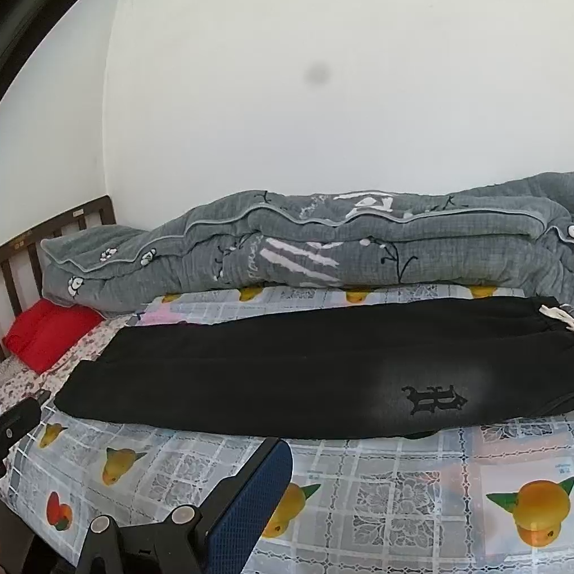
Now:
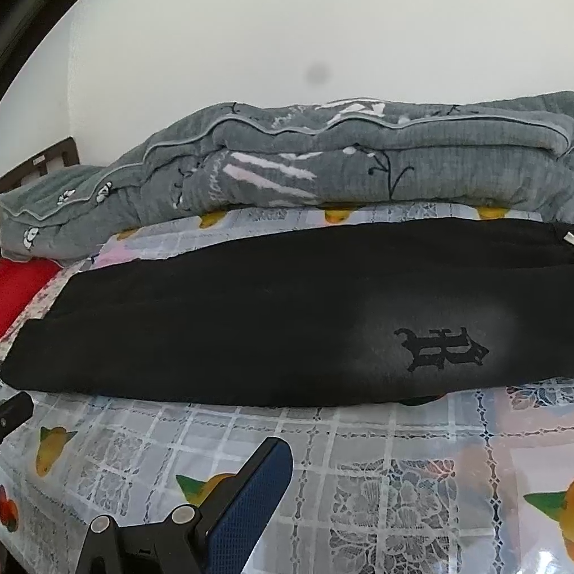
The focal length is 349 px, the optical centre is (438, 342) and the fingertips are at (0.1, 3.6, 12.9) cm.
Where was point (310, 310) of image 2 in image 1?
[339, 374]
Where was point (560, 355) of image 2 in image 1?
[523, 401]
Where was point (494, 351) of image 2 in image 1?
[472, 400]
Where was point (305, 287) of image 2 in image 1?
[335, 356]
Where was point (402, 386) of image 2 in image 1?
[405, 425]
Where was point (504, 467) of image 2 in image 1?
[474, 476]
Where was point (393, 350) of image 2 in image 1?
[400, 401]
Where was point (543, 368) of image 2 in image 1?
[509, 410]
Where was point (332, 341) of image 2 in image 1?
[356, 395]
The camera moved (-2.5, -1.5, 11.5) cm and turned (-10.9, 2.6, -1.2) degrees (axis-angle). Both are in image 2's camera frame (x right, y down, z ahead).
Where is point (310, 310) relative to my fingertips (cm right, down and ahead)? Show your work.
Match in image 1: (339, 374)
Lens distortion: too large to triangulate
Estimated depth ≈ 30.3 cm
Right of the camera ≈ -11.8 cm
Down from the camera ≈ -2.9 cm
Offset = (right, down, depth) - fingertips = (-11.8, -2.9, 30.3) - (0.1, 3.6, 12.9) = (-11.9, -6.5, 17.4) cm
Between the fingers? no
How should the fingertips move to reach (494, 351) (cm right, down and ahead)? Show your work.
Match in image 1: (472, 400)
Lens distortion: small
With the camera's turn undone = (472, 400) rotated by (10.9, -2.6, 1.2) degrees = (455, 334)
Parallax in x = 455 - 494 = -39 px
Pixels from centre = 455 - 438 = 17 px
Depth = (focal length * move right - pixels from centre * move ahead) / parallax = (349 * (-2.5) - 17 * 11.5) / (-39) = (-872.5 - 195.5) / (-39) = -1068 / (-39) = 27.4 cm
Right of the camera = (x - centre x) * depth / focal length = (494 - 438) * 27.4 / 349 = 4.4 cm
Down from the camera = (y - centre y) * depth / focal length = (351 - 342) * 27.4 / 349 = 0.7 cm
Offset = (right, down, depth) - fingertips = (4.4, 0.7, 27.4) - (0.1, 3.6, 12.9) = (4.3, -2.9, 14.5) cm
Between the fingers? no
